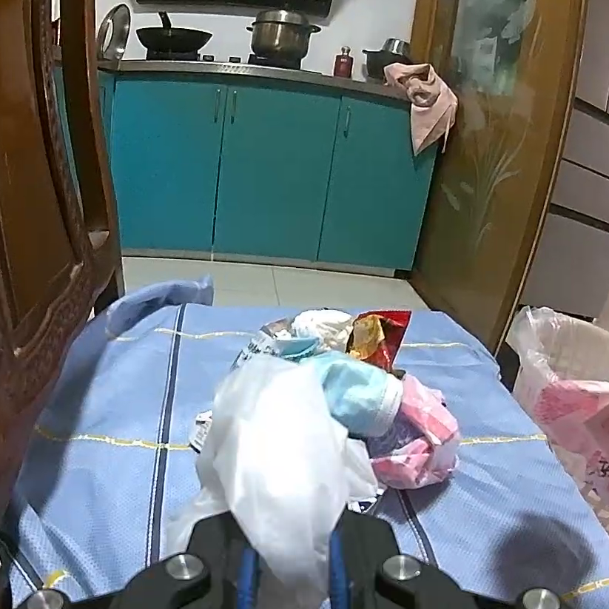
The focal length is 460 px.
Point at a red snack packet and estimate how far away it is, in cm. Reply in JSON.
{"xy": [379, 331], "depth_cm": 36.8}
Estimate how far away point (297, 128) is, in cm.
152.0
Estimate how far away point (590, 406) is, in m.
0.16
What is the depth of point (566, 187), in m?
1.55
